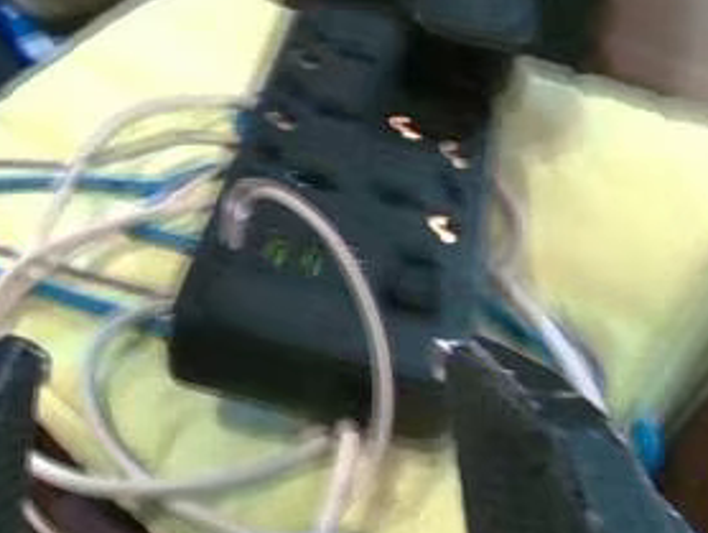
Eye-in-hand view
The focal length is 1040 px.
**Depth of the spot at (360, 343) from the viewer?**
12.3 inches.

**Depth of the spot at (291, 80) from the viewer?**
15.8 inches.

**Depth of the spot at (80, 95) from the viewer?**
19.6 inches.

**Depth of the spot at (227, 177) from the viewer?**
14.1 inches.

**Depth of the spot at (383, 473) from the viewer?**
13.0 inches.

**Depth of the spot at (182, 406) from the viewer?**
14.0 inches.

